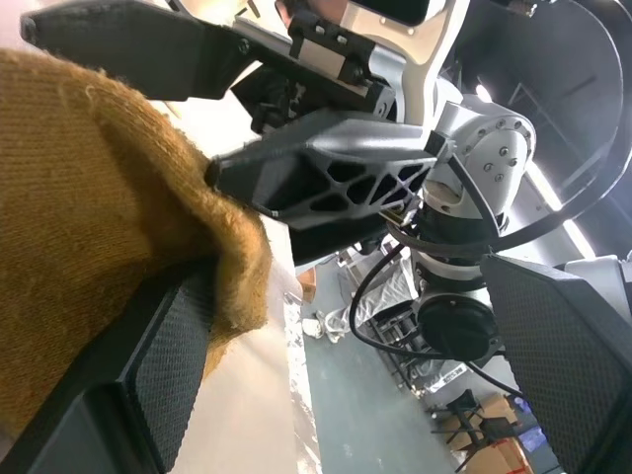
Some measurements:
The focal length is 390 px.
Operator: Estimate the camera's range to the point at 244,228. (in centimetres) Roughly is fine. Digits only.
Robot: 8
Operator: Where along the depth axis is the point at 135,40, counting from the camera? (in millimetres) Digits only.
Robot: 103
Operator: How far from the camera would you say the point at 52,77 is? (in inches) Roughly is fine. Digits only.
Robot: 2
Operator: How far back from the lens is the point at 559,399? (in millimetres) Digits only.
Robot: 68
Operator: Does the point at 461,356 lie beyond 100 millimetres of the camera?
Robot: Yes
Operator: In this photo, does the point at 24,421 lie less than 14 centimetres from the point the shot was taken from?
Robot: Yes
